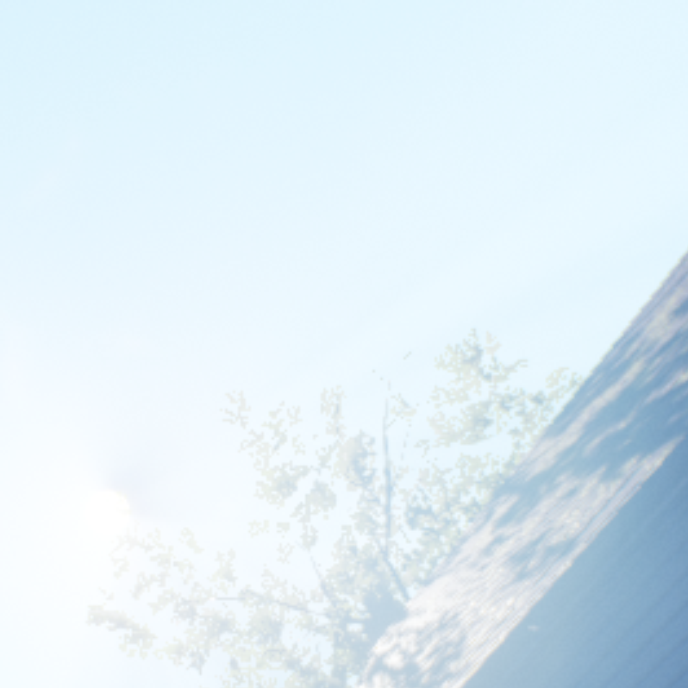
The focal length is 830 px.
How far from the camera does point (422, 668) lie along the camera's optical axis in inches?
357

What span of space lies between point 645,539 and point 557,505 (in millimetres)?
2209

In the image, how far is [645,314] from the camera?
40.5 ft

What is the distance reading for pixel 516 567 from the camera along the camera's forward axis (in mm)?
8292

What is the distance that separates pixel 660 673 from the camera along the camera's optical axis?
6.02 meters

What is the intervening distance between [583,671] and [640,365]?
434 centimetres

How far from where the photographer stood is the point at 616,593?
6457 mm

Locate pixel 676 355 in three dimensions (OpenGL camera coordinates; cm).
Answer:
(318, -23, -844)

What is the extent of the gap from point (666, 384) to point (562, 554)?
2.02 meters

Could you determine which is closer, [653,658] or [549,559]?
[653,658]

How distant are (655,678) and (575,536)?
53.2 inches

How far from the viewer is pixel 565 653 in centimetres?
661

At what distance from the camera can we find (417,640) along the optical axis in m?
10.8

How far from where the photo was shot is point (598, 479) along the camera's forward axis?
303 inches

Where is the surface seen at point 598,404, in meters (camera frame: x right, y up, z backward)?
(3.13, -0.88, -10.61)

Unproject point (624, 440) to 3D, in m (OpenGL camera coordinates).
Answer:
(2.58, -0.99, -7.86)

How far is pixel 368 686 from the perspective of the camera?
12046mm

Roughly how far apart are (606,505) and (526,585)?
3.68 feet

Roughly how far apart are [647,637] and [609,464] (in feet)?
6.34
